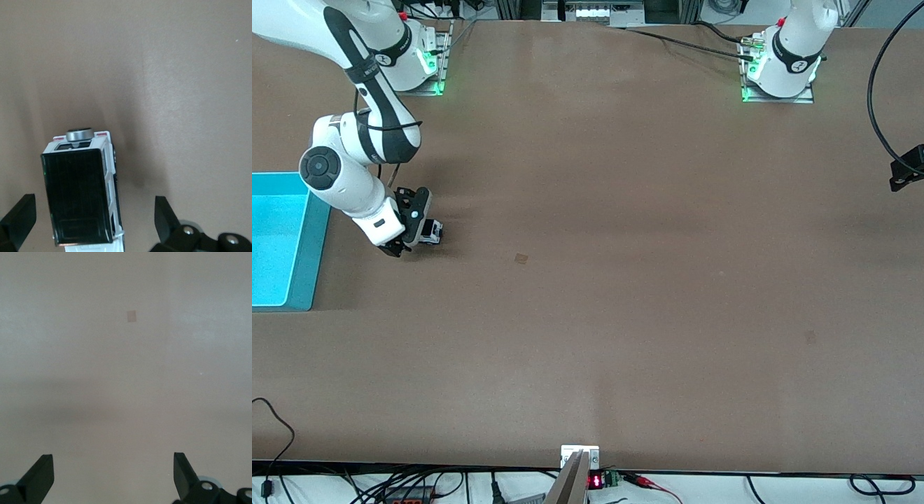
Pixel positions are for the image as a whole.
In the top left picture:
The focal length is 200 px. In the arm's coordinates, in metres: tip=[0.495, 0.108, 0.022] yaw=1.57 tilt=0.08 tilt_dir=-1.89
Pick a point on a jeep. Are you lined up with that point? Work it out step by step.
Jeep: pixel (82, 191)
Where the gripper would land: (97, 200)
Gap right in the picture: about -0.007 m
Gap up in the picture: about 0.019 m
Picture right, in the arm's axes = (cos(yaw), sin(yaw)) = (cos(1.57), sin(1.57)) = (0.001, 1.000)
Picture up, in the arm's axes = (-sin(yaw), cos(yaw)) = (-1.000, 0.001)
Move = gap right * picture right + gap up * picture up = -0.007 * (0.001, 1.000) + 0.019 * (-1.000, 0.001) = (-0.019, -0.007) m
Goal = tip + move = (0.495, 0.108) + (-0.019, -0.007) = (0.476, 0.101) m
Length of the move = sqrt((-0.019)^2 + (-0.007)^2) = 0.02025 m
Lined up (within 0.02 m)? 0.02025 >= 0.02, so no
